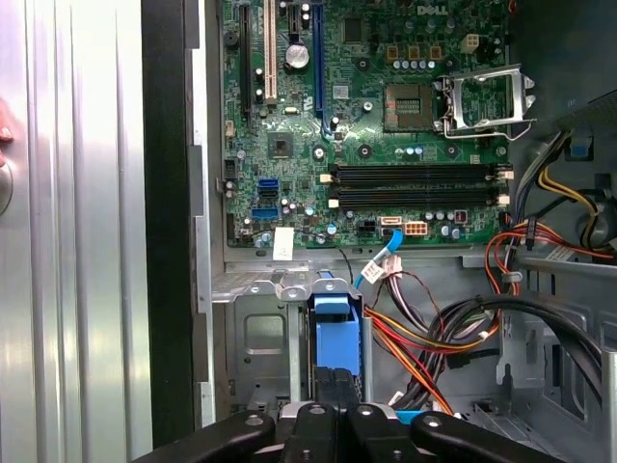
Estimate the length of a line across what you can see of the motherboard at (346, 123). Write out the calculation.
Real span ~ 22.4 cm
Endpoints: (224, 123), (495, 123)
Span in the image = 495 - 224 = 271 px
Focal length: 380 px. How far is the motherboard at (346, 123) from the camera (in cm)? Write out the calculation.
Distance = focal length * real span / span in the image = 380 * 22.4 / 271 = 31.4 cm
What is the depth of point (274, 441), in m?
0.102
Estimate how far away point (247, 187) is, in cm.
32.3
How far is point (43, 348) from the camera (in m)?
0.338
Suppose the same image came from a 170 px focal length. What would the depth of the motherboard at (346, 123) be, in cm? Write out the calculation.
Distance = focal length * real span / span in the image = 170 * 22.4 / 271 = 14.1 cm
